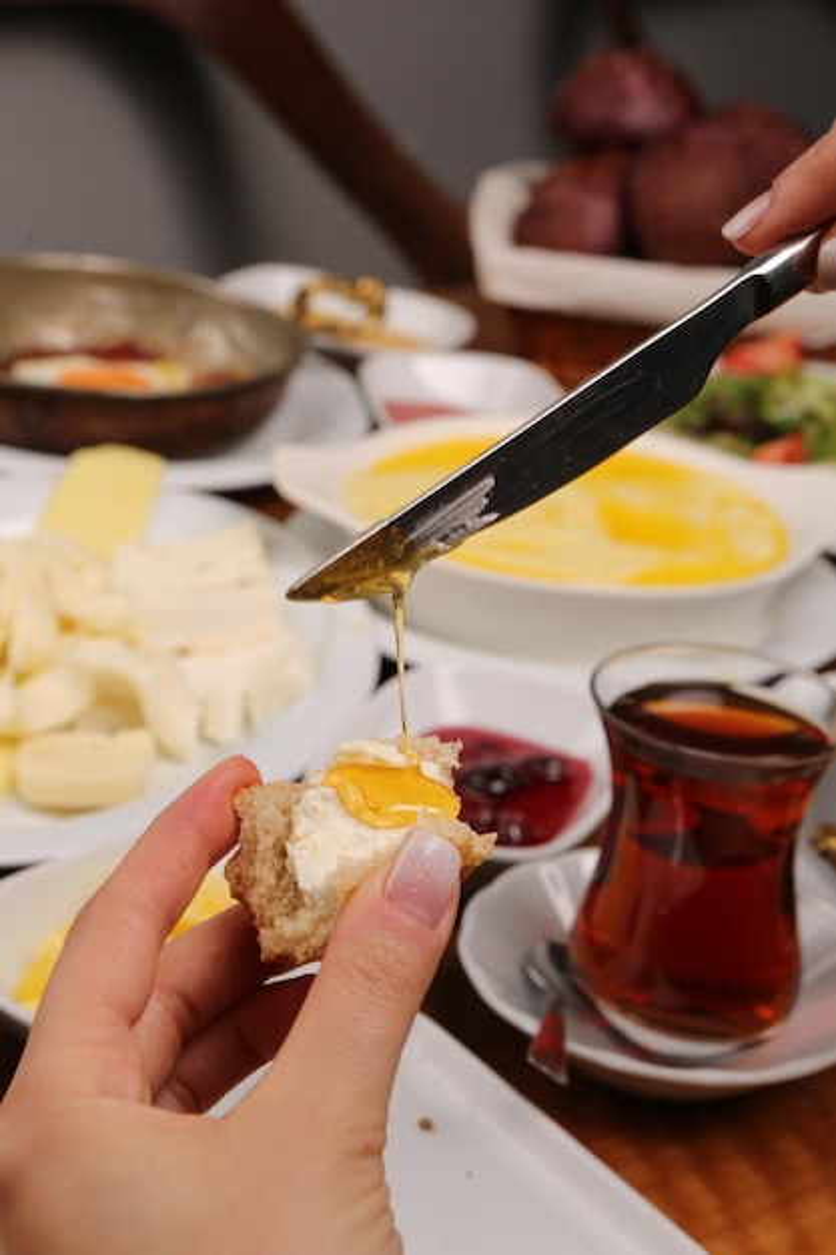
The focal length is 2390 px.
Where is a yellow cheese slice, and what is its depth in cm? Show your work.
Pixel: (105, 496)
Edge pixels: (43, 532), (159, 456)
Size in pixels = √((159 - 43)² + (532 - 456)²) = 139 px
Physical size ≈ 5.0 cm
Depth = focal length · physical size / size in pixels = 2390 · 5.0 / 139 = 86.0 cm
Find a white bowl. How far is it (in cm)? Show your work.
Pixel: (452, 385)
Edge pixels: (357, 381), (560, 385)
Size in pixels = √((560 - 357)² + (385 - 381)²) = 203 px
Physical size ≈ 9.0 cm
Depth = focal length · physical size / size in pixels = 2390 · 9.0 / 203 = 106.0 cm
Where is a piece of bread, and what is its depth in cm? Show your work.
Pixel: (319, 907)
Edge pixels: (241, 901), (452, 778)
Size in pixels = √((452 - 241)² + (901 - 778)²) = 244 px
Physical size ≈ 5.1 cm
Depth = focal length · physical size / size in pixels = 2390 · 5.1 / 244 = 50.0 cm
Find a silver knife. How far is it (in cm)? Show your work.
Pixel: (564, 436)
Edge pixels: (299, 600), (820, 235)
Size in pixels = √((820 - 299)² + (600 - 235)²) = 636 px
Physical size ≈ 13.8 cm
Depth = focal length · physical size / size in pixels = 2390 · 13.8 / 636 = 51.9 cm
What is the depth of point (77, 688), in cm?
71.2
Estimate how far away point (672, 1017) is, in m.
0.580
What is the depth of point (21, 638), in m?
0.723
